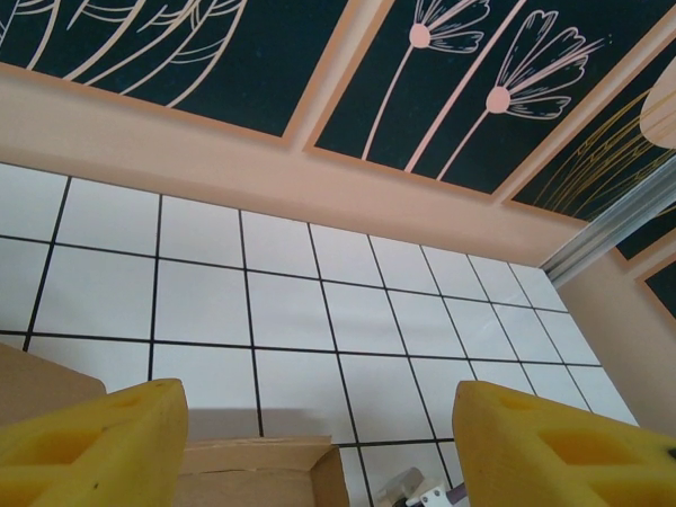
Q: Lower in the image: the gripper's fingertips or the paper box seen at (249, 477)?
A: The paper box seen at (249, 477).
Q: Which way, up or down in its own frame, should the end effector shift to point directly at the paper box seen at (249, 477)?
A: down
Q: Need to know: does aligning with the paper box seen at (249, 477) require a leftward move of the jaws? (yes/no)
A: Yes.
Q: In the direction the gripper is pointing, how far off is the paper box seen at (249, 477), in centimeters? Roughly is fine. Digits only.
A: 18
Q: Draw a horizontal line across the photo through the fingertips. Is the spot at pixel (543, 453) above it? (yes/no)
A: No.
